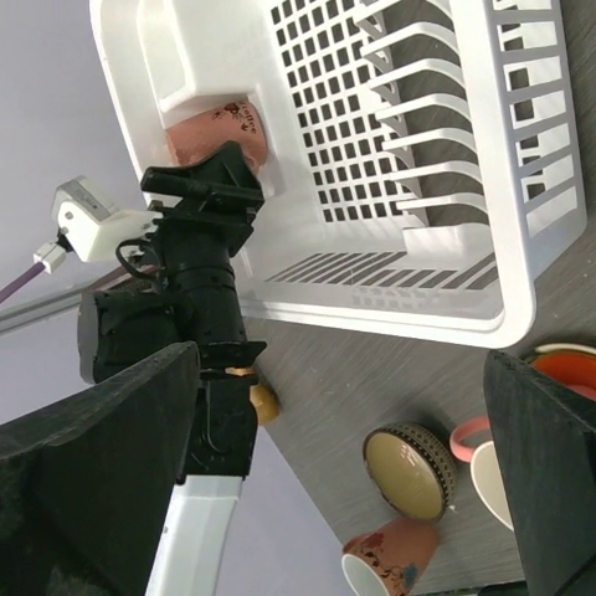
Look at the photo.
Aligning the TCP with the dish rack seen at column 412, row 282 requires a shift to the right.
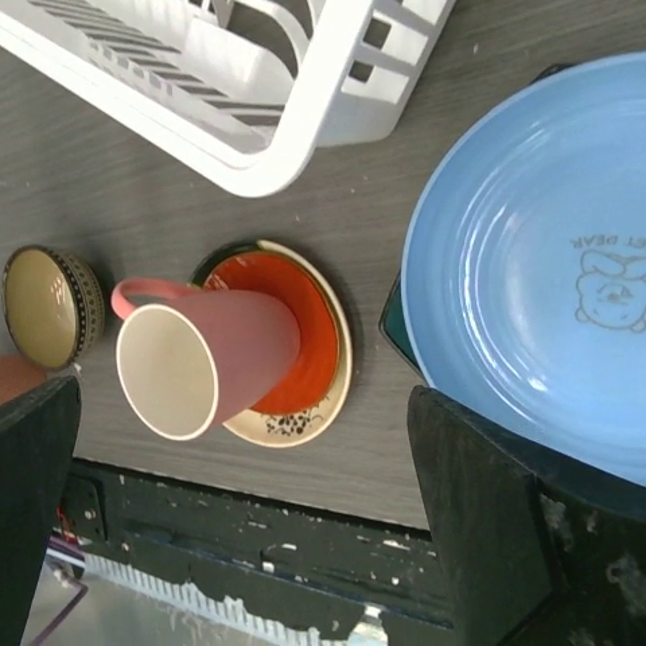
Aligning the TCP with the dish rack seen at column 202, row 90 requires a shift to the left.
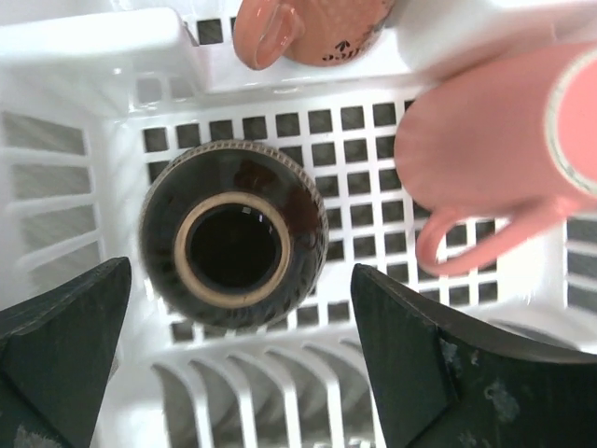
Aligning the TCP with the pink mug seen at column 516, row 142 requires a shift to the right.
